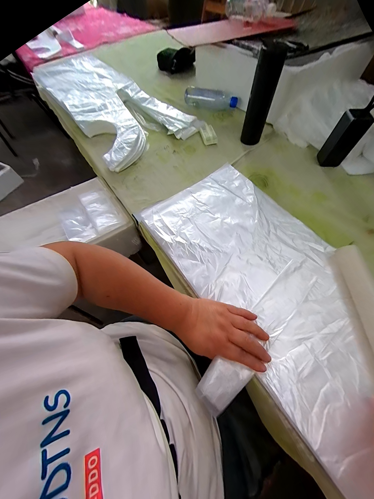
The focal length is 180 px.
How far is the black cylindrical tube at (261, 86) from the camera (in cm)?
52.3
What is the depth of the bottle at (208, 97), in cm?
71.9
